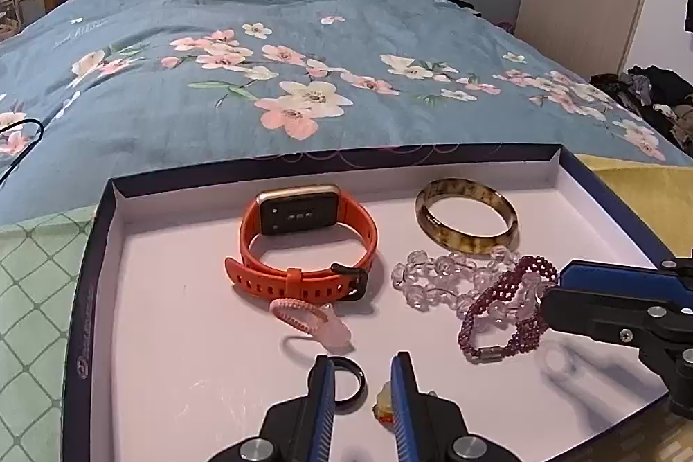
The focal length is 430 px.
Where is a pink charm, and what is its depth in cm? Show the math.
Pixel: (313, 322)
Edge pixels: (281, 298), (352, 344)
Size in the image = sqrt((352 - 281)**2 + (344 - 298)**2) = 85 px
Actual size ~ 3.5 cm
Depth = focal length * actual size / size in the image = 430 * 3.5 / 85 = 17.7 cm
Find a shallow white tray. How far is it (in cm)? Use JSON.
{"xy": [147, 353], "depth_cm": 16.1}
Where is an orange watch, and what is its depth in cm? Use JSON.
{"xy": [308, 242], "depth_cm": 21.8}
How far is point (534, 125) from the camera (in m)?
0.572
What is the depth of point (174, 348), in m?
0.165
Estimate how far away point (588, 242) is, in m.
0.249
